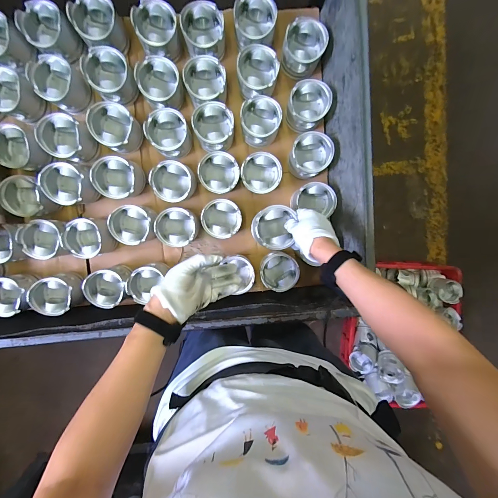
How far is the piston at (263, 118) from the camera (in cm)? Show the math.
Opposite edges: (261, 95), (261, 147)
Physical size ≈ 12.8 cm
Apparent size = 147 - 95 = 52 px
Focal length ≈ 270 px
Depth = focal length · physical size / apparent size = 270 · 12.8 / 52 = 66.5 cm
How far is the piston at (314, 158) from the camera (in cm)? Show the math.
Opposite edges: (310, 131), (310, 178)
Physical size ≈ 11.5 cm
Apparent size = 178 - 131 = 47 px
Depth = focal length · physical size / apparent size = 270 · 11.5 / 47 = 66.1 cm
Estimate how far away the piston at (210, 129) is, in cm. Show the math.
Opposite edges: (212, 101), (212, 152)
Physical size ≈ 12.2 cm
Apparent size = 152 - 101 = 51 px
Depth = focal length · physical size / apparent size = 270 · 12.2 / 51 = 64.6 cm
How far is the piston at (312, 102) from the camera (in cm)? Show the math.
Opposite edges: (307, 78), (307, 131)
Physical size ≈ 12.7 cm
Apparent size = 131 - 78 = 53 px
Depth = focal length · physical size / apparent size = 270 · 12.7 / 53 = 64.7 cm
